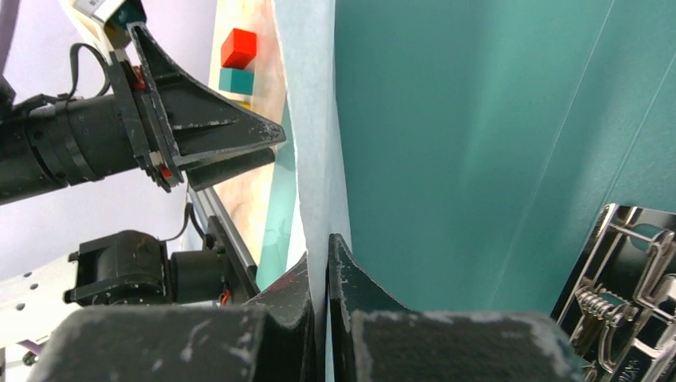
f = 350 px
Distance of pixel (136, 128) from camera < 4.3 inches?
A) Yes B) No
B) No

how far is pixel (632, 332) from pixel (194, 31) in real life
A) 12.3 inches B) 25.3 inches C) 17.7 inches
B) 25.3 inches

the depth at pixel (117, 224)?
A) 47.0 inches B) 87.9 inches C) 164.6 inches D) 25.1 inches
D) 25.1 inches

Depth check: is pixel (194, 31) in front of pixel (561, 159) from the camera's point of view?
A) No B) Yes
A) No

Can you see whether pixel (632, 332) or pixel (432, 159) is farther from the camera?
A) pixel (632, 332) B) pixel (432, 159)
B) pixel (432, 159)

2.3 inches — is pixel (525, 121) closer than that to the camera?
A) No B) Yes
A) No

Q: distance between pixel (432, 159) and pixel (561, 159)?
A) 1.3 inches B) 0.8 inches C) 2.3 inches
C) 2.3 inches

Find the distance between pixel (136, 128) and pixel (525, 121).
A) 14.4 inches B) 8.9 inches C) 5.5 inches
B) 8.9 inches

